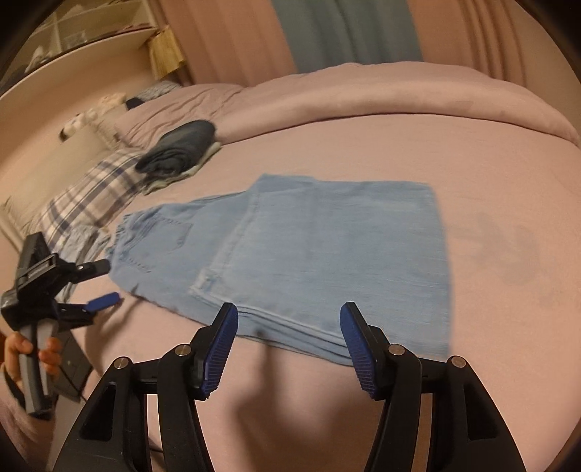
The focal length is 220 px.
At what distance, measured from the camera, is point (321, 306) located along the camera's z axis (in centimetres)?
18.0

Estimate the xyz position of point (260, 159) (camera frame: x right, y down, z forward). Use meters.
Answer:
(-0.068, -0.199, 0.484)

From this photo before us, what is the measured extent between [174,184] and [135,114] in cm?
61.0

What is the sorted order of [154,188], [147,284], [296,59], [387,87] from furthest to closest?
[296,59] → [154,188] → [387,87] → [147,284]

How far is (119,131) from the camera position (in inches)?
28.22

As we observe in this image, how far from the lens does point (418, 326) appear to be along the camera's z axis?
0.467 feet

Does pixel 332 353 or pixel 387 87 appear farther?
pixel 387 87

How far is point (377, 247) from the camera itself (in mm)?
210

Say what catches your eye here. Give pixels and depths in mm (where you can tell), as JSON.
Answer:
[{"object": "rolled pink duvet", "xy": [381, 98], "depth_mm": 456}, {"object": "plaid pillow", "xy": [84, 196]}, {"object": "pale pink sheet", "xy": [418, 153], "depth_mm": 321}]

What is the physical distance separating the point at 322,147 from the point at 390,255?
314 millimetres

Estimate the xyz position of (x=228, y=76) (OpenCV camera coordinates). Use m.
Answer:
(-0.413, -1.140, 1.156)

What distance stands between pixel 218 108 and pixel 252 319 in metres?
1.126

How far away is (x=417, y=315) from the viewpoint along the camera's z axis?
15.0 centimetres

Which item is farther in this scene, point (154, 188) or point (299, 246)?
point (154, 188)

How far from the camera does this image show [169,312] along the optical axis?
23.1 centimetres

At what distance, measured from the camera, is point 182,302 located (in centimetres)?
22.6

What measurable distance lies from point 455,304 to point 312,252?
0.483 feet

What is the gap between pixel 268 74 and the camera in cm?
110.5
